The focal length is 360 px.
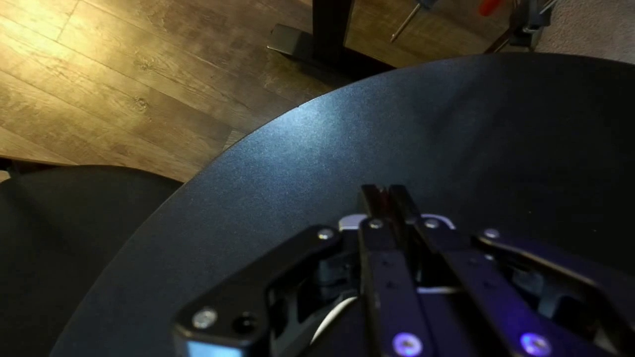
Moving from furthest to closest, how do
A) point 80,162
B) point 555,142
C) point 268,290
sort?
point 80,162 > point 555,142 > point 268,290

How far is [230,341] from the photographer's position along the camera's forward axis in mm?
79

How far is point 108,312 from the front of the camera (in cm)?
34.8

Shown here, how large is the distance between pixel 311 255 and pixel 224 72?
112.5 centimetres

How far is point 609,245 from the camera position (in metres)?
0.360

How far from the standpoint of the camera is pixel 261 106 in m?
1.135

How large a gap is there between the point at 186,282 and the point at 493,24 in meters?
1.227

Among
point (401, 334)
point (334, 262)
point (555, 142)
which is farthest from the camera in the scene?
point (555, 142)

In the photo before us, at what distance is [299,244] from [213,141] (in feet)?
3.496

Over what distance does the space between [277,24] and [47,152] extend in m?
0.800

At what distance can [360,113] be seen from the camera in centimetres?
36.6

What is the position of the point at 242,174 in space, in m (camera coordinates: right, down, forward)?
(-0.075, -0.005, 0.358)

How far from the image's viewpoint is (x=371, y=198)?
0.501ft

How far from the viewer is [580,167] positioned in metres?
0.368

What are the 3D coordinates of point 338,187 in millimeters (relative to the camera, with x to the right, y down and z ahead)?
(19, 8, 359)

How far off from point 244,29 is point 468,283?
1202mm

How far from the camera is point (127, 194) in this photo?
2.096 ft

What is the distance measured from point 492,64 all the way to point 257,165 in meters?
0.264

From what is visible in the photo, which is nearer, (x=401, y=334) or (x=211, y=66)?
(x=401, y=334)

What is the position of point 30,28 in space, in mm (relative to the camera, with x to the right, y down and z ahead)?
(-897, -470, 1132)

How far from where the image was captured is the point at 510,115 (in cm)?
37.2

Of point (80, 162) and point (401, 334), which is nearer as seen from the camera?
point (401, 334)

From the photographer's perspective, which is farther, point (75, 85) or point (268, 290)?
point (75, 85)
